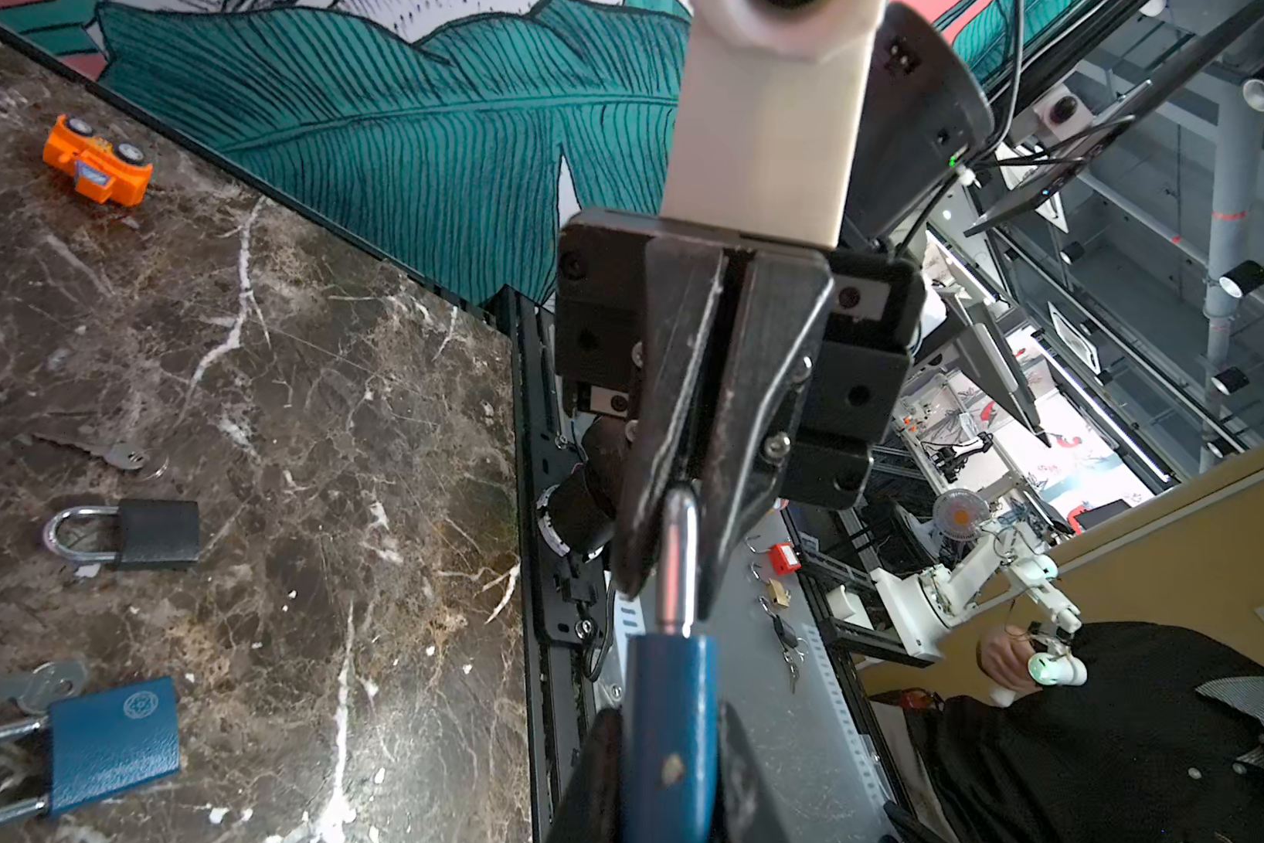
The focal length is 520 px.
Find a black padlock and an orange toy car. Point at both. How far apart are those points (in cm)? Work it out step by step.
Black padlock: at (156, 522), depth ≈ 24.7 cm
Orange toy car: at (110, 171), depth ≈ 31.3 cm
Difference in the image plane ≈ 20.9 cm
Depth difference = 31.3 - 24.7 = 6.6 cm
Distance = √(difference in the image plane² + depth difference²) = √(20.9² + 6.6²) = 21.9 cm
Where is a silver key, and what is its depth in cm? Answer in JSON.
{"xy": [58, 680], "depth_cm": 20.6}
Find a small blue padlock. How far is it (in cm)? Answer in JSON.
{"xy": [115, 732], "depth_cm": 20.1}
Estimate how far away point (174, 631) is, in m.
0.240
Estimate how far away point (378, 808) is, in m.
0.260
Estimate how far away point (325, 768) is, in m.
0.254
